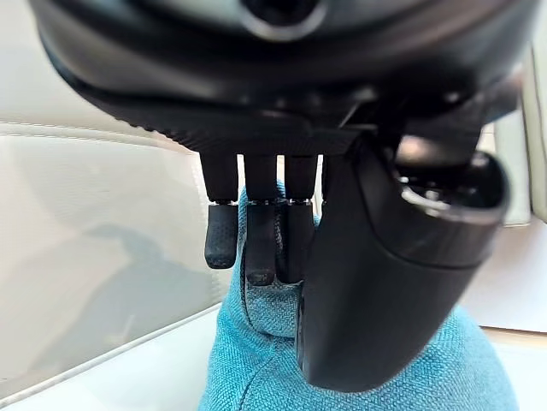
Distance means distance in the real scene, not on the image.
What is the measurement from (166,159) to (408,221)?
268mm

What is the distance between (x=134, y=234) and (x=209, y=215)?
5.59 inches

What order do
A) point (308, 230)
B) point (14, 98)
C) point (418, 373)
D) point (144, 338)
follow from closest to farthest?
point (418, 373) → point (308, 230) → point (14, 98) → point (144, 338)

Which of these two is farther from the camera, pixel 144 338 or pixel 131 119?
pixel 144 338

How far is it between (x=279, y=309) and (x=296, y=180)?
0.062 meters

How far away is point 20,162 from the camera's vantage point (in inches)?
7.23

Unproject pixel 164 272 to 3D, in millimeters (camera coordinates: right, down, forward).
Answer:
(-118, 52, 252)

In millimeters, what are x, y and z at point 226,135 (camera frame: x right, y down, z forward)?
(-14, -20, 62)

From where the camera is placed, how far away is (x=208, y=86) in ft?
0.147

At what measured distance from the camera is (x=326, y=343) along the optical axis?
2.67 inches

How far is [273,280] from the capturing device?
0.386 ft

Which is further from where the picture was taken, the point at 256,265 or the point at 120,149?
the point at 120,149

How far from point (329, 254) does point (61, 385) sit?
24.8 centimetres

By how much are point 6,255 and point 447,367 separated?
0.271 meters

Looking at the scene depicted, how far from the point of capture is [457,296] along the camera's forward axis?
0.052m

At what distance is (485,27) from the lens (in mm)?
38

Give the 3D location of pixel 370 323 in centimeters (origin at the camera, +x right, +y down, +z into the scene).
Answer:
(1.9, 2.3, 5.6)

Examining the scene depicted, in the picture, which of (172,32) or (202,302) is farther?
(202,302)

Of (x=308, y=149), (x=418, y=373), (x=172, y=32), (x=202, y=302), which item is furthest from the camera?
(x=202, y=302)

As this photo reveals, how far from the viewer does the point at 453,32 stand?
38mm

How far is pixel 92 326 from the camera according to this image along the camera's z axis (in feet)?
0.682

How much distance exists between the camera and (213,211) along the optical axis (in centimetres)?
13.5

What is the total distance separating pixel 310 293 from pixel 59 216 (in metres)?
0.224
